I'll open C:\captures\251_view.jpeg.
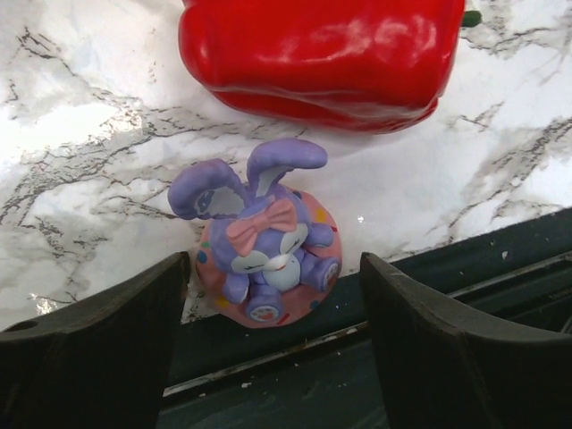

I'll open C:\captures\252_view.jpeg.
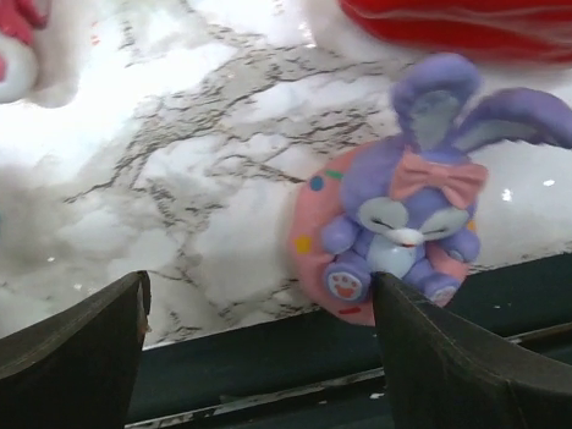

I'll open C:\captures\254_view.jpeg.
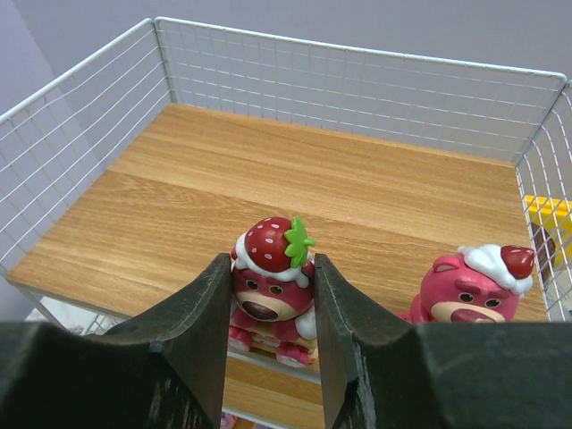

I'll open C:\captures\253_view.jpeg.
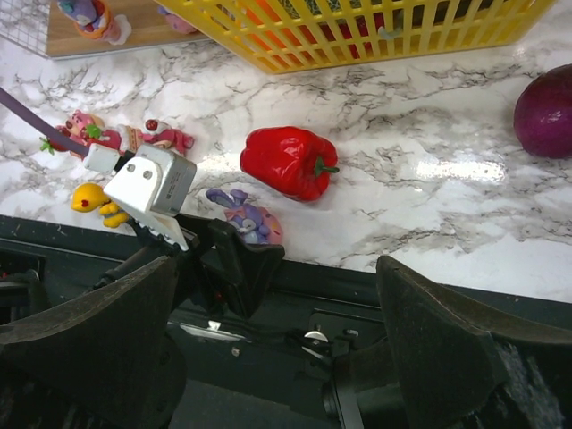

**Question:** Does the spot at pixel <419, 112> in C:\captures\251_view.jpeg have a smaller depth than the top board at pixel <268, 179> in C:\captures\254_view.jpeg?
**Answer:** yes

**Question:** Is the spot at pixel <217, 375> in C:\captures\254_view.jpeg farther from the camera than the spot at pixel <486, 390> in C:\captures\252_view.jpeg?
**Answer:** yes

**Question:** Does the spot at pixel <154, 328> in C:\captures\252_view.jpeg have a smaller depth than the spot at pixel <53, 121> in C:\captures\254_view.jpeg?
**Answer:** yes

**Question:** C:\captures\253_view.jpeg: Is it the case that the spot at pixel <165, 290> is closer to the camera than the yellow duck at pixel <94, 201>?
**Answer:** yes

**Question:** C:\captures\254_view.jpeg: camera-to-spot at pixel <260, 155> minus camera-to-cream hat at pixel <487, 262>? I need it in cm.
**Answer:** ~13.3 cm

